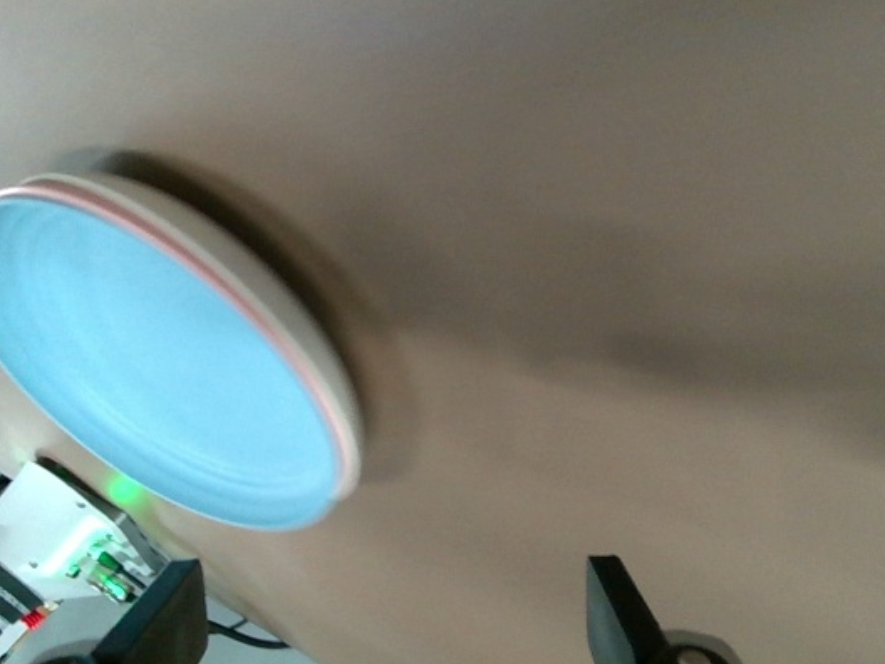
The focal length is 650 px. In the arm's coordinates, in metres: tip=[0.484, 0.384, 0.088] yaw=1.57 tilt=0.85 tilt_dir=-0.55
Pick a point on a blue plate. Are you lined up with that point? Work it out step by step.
Blue plate: pixel (123, 344)
Going straight down, the gripper lands at: (540, 342)
Gap right in the picture ≈ -0.230 m
Gap up in the picture ≈ -0.105 m
Picture right, in the arm's axes = (cos(yaw), sin(yaw)) = (cos(1.57), sin(1.57)) = (0.001, 1.000)
Picture up, in the arm's axes = (-sin(yaw), cos(yaw)) = (-1.000, 0.001)
Move = gap right × picture right + gap up × picture up = -0.230 × (0.001, 1.000) + (-0.105) × (-1.000, 0.001) = (0.105, -0.230) m
New position = tip + move = (0.484, 0.384) + (0.105, -0.230) = (0.589, 0.154) m
Length of the move = √(0.105² + (-0.230)²) = 0.253 m
Lined up (within 0.02 m)? 0.253 ≥ 0.02, so no
